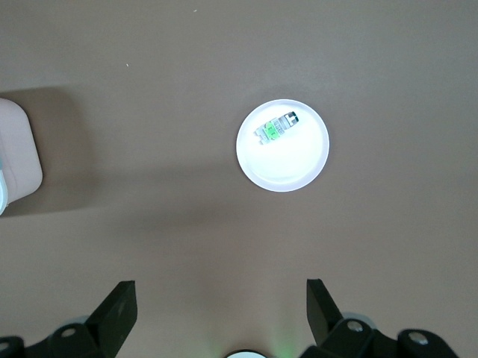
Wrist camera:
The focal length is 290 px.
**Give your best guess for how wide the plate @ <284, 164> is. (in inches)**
7.3

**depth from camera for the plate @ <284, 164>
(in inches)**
23.5

